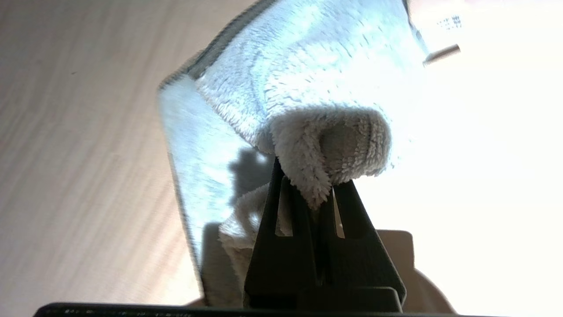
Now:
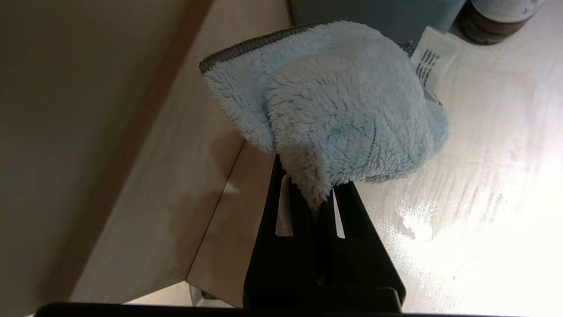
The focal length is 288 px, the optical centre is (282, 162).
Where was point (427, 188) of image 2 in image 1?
[129, 194]
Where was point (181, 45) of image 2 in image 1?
out of view
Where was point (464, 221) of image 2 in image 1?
[168, 248]
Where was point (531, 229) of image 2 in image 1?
hidden
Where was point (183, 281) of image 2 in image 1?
out of view
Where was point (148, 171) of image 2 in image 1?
out of view
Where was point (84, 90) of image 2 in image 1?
out of view
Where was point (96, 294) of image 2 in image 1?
out of view
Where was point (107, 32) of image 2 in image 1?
out of view
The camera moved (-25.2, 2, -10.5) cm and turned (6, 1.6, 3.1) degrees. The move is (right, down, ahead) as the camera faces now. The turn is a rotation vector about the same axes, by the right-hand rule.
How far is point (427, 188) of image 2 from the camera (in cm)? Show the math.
Match in image 1: (129, 194)
Lens distortion: small
Without the rotation = (129, 194) rotated by (-6, -1.6, -3.1) degrees = (118, 235)
Shift in x = 118 - 427 = -309 px
Pixels from centre = 118 - 282 = -164 px
Depth = (focal length * move right - pixels from centre * move ahead) / shift = (288 * (-25.2) - (-164) * (-10.5)) / (-309) = (-7257.6 - 1722) / (-309) = -8979.6 / (-309) = 29.1 cm
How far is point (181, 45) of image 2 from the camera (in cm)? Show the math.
Match in image 1: out of view, so can't triangulate
Estimated depth: about 19.1 cm
